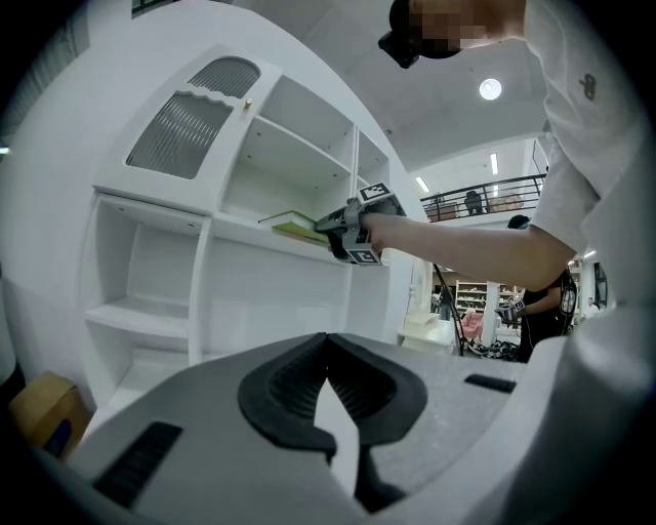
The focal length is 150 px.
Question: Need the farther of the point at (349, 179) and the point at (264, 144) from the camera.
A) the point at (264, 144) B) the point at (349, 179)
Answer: B)

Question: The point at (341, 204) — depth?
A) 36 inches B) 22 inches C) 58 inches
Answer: B)

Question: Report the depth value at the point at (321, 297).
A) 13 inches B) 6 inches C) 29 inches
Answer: C)

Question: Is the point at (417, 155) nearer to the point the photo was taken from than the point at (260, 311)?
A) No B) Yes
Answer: A)

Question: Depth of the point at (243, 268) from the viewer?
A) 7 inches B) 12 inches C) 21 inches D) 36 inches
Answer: C)

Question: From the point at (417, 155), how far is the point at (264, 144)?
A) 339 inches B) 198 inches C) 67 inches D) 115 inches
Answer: B)

